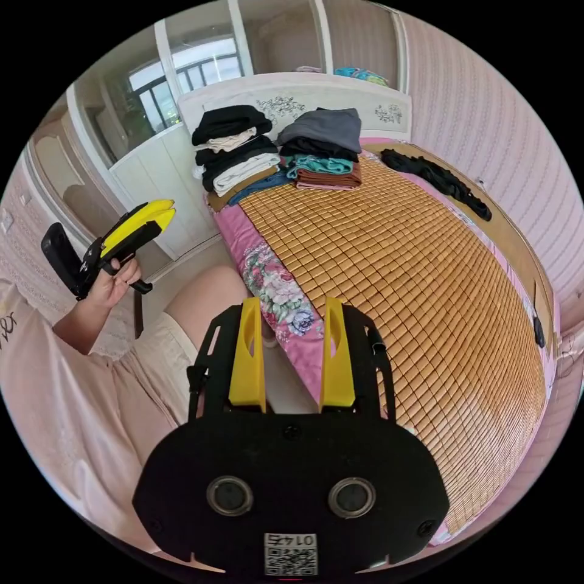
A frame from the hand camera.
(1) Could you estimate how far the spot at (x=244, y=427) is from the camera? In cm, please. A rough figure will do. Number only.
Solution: 4
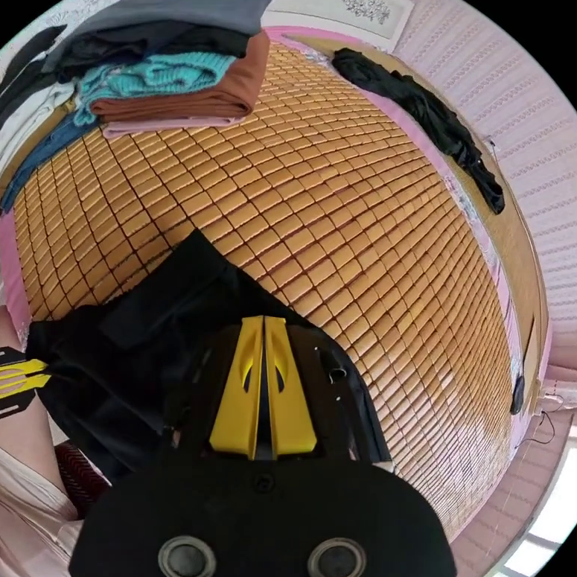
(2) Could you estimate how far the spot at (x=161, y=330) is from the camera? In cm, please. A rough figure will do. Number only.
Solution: 16
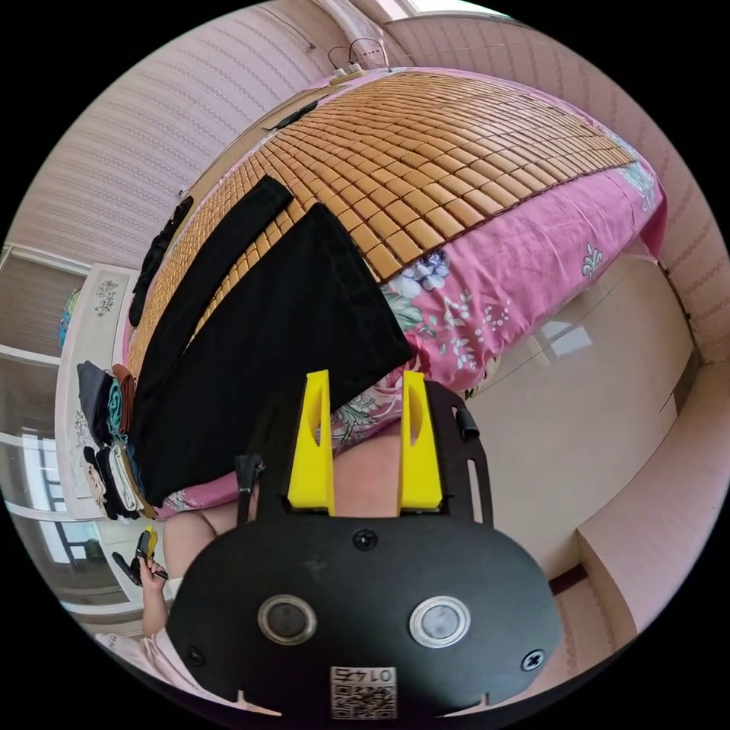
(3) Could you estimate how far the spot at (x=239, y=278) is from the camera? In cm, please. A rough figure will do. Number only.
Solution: 24
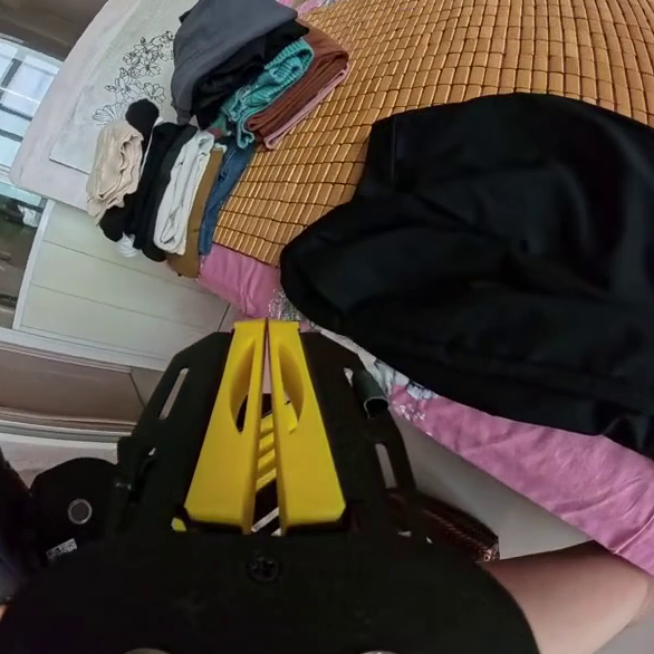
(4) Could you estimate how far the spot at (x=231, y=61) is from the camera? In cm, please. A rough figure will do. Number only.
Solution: 37
